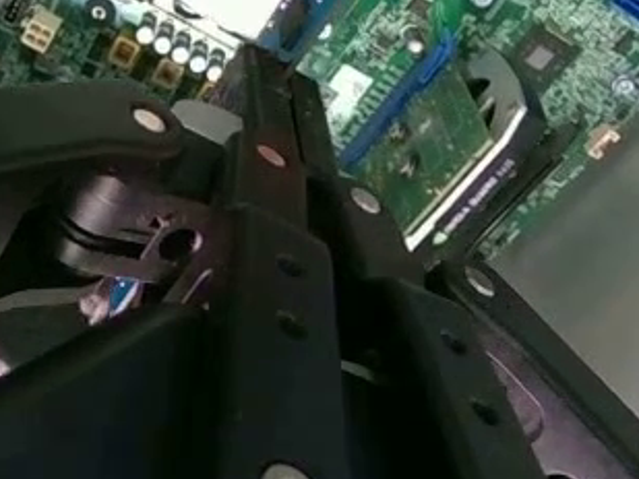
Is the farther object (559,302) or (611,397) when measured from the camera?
(559,302)

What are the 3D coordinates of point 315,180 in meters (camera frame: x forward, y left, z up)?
(0.134, 0.001, 0.010)

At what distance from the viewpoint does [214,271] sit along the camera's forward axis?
0.316ft

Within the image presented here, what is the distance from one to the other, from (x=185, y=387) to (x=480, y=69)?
21.7cm

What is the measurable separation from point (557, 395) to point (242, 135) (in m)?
0.06

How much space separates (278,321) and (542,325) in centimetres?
5.7

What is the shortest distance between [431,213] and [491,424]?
0.17 meters

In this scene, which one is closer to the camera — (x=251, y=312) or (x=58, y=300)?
(x=251, y=312)

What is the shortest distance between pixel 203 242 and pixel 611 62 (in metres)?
0.24

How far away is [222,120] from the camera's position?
139mm

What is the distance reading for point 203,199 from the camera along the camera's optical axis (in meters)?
0.12

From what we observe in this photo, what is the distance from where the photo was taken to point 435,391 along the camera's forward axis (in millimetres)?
91

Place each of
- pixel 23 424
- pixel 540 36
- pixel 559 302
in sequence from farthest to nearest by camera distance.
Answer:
1. pixel 559 302
2. pixel 540 36
3. pixel 23 424

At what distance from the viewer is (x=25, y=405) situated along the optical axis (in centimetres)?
6.9

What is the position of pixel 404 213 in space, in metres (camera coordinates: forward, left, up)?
(0.269, -0.026, 0.009)

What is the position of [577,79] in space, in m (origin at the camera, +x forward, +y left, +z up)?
(0.314, -0.095, 0.060)

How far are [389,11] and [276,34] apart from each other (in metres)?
0.13

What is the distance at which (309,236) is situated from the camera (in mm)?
105

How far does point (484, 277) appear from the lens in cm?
13.4

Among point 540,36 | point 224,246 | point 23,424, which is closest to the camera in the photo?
point 23,424

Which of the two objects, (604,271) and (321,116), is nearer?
(321,116)

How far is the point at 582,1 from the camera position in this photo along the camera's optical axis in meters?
0.29

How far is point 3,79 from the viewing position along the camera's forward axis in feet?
0.99
